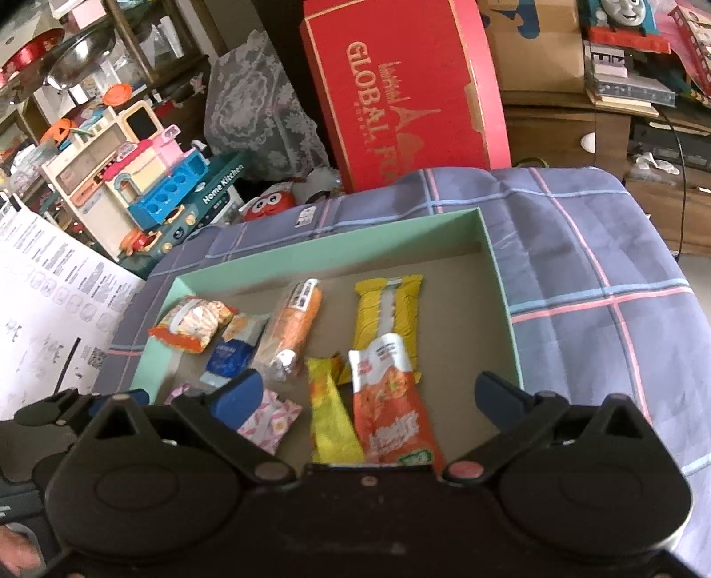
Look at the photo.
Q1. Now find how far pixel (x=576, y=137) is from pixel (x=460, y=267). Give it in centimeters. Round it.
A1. About 49 cm

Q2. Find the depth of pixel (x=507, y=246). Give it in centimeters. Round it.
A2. About 32 cm

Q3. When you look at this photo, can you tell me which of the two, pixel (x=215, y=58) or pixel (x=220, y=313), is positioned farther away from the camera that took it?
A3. Pixel (x=215, y=58)

